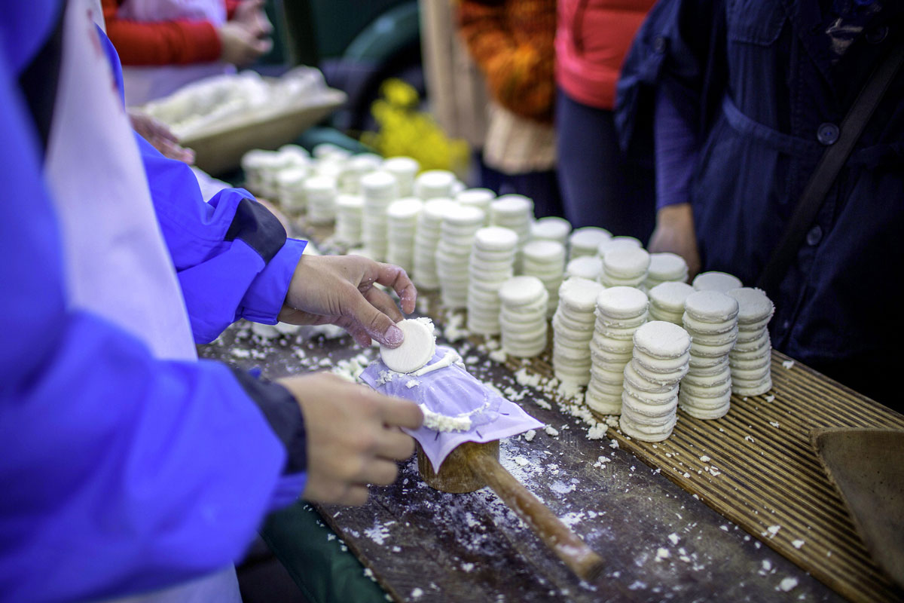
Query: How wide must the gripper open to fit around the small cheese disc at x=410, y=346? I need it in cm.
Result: 5.6
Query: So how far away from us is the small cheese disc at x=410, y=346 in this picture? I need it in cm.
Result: 73.6
